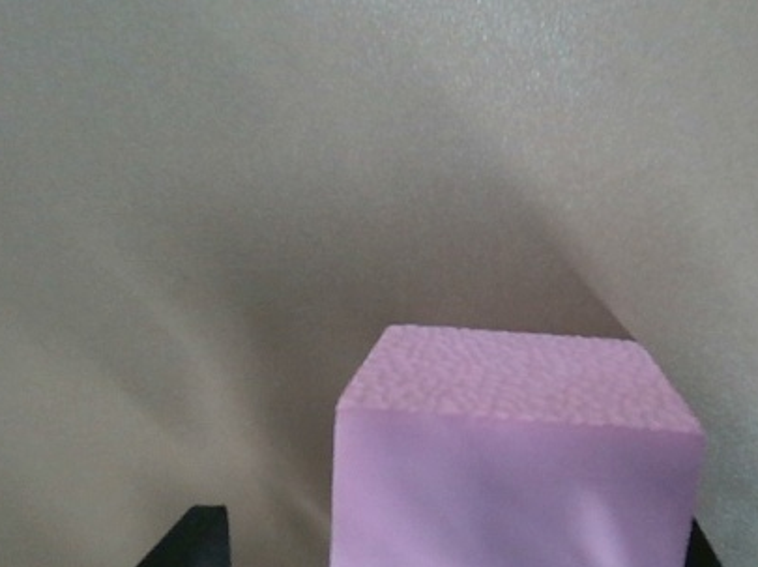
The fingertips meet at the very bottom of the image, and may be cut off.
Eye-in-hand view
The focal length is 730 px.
Measured against the claw, the pink block at (517,468) lies right.
The pink block at (517,468) lies at roughly 5 inches from the camera.
